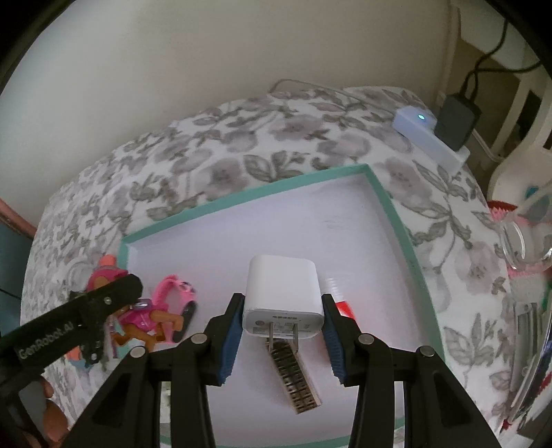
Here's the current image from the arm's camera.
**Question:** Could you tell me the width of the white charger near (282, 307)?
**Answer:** 38 mm.

